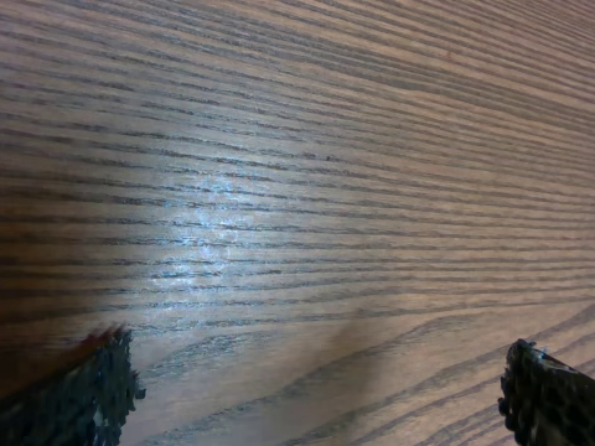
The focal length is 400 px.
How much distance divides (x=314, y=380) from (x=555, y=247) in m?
0.13

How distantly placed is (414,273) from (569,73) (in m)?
0.13

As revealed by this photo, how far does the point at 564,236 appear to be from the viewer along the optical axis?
177 millimetres

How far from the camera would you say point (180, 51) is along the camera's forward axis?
11.1cm

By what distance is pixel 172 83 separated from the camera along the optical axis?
0.361 ft

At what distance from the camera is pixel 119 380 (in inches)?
3.70

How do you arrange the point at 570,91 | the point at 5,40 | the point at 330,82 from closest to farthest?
the point at 5,40
the point at 330,82
the point at 570,91

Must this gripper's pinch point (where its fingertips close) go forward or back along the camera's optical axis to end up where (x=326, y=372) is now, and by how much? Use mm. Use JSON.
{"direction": "forward", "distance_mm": 30}

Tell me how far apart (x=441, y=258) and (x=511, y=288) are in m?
0.04

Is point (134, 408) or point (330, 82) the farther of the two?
point (330, 82)

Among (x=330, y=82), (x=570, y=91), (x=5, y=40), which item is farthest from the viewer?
(x=570, y=91)

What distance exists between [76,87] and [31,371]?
2.66 inches

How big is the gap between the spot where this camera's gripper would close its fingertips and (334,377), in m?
0.04

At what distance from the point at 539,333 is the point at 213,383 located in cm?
13.9

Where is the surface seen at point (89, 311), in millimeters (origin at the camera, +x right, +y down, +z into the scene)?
(-50, 21, 100)

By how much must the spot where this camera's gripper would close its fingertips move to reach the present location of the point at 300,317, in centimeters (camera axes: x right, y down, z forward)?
(-0.4, -0.5, 2.7)

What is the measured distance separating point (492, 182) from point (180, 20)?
0.417 ft

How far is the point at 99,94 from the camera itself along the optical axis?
0.10 metres

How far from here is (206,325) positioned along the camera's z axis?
4.36 inches

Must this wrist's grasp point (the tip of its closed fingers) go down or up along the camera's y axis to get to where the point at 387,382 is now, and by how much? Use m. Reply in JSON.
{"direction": "down", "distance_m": 0.020}

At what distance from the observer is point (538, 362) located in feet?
0.27

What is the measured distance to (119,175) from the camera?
0.341 ft

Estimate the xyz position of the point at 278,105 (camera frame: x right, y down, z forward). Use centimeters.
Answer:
(-0.6, -3.5, 12.2)

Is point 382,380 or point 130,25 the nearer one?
point 130,25

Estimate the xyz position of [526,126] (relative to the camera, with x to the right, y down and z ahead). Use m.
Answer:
(0.100, -0.042, 0.169)

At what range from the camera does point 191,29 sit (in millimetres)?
113

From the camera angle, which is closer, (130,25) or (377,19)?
(130,25)
